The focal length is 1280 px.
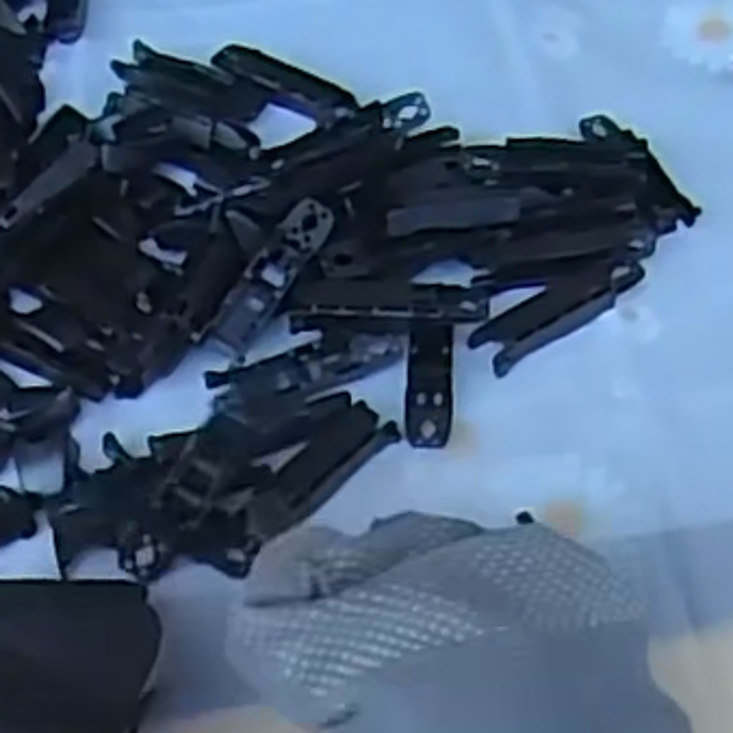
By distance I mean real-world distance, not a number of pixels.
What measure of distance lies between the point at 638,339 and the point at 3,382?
21.3 cm

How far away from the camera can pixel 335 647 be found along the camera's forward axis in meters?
0.29

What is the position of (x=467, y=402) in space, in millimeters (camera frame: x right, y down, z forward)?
(33, 12, 416)

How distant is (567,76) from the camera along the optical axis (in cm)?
51.6

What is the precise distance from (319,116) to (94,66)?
0.10 m

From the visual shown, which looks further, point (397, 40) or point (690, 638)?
point (397, 40)

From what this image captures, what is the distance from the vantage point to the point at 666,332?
431mm

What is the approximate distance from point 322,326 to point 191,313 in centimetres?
4.3

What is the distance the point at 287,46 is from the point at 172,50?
0.05 metres

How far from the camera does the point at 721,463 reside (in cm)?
39.6

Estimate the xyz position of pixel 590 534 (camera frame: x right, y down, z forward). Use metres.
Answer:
(0.068, 0.051, 0.385)

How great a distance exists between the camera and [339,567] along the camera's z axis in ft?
0.99

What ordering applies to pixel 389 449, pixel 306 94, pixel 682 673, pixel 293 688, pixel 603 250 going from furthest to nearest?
1. pixel 306 94
2. pixel 603 250
3. pixel 389 449
4. pixel 682 673
5. pixel 293 688

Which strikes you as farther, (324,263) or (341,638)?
(324,263)

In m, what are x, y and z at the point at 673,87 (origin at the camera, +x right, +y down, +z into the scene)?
(0.122, -0.110, 0.510)

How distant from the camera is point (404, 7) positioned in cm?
54.7

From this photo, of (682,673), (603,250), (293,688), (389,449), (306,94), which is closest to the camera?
(293,688)

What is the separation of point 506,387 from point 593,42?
0.18 metres

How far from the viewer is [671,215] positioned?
18.22 inches

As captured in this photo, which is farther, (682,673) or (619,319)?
(619,319)

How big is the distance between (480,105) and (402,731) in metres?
0.30

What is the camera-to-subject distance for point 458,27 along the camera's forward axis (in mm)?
537

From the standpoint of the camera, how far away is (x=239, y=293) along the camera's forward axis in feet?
1.40
